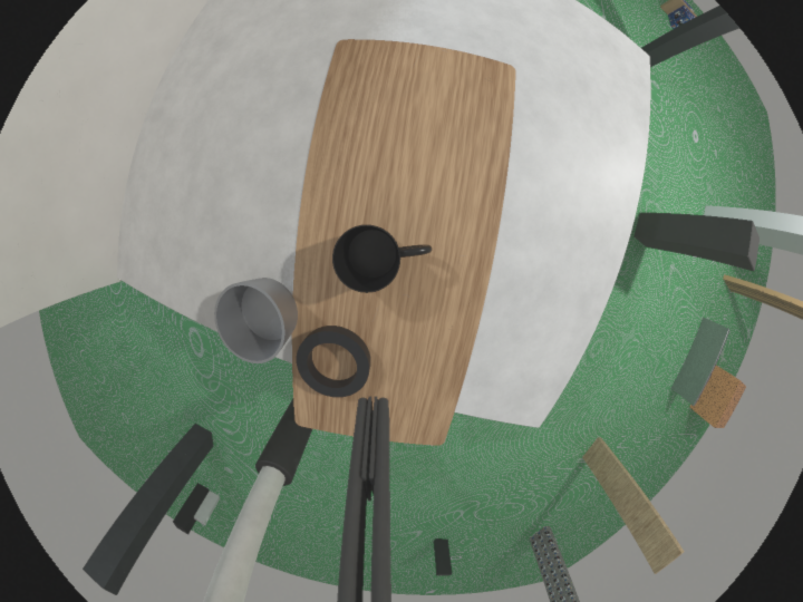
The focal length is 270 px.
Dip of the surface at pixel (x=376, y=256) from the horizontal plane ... 0 degrees
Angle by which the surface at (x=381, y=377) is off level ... 0 degrees
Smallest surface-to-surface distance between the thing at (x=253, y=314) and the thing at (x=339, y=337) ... 0.8in
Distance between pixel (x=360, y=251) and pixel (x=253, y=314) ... 7.9in
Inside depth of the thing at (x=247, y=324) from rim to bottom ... 2.4in
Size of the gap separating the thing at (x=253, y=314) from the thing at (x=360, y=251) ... 3.5in
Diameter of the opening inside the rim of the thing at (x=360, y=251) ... 2.9in
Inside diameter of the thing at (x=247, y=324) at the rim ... 4.2in
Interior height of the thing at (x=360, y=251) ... 2.5in
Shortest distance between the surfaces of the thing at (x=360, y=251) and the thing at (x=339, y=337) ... 3.1in
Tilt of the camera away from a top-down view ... 15 degrees
